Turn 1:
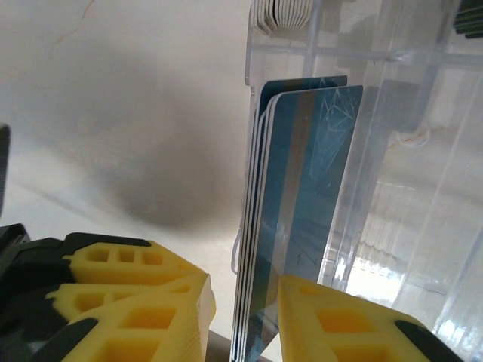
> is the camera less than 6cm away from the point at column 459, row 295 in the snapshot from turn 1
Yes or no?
no
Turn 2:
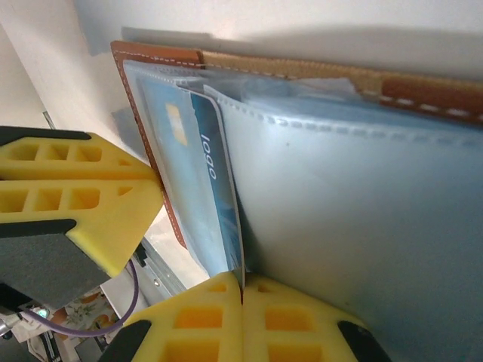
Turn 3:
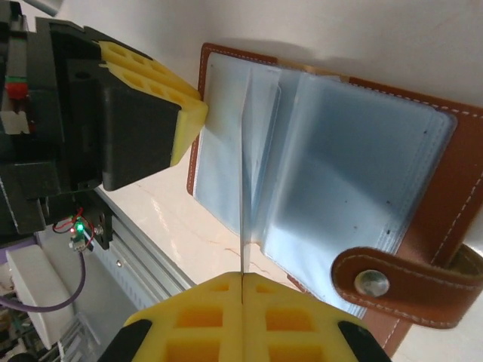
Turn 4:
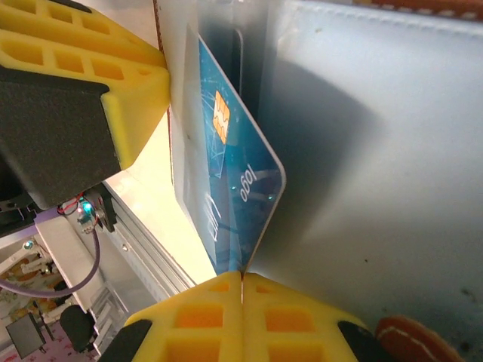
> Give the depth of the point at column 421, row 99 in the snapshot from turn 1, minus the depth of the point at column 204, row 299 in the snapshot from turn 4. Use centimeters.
4.0
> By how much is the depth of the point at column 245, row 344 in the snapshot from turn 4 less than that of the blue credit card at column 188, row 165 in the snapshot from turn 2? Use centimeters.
3.5
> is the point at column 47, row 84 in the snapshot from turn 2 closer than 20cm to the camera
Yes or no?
no
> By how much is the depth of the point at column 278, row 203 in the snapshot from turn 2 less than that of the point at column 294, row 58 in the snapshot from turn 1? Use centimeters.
6.1
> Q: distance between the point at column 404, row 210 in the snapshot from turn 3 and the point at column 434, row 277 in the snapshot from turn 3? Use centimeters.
2.9
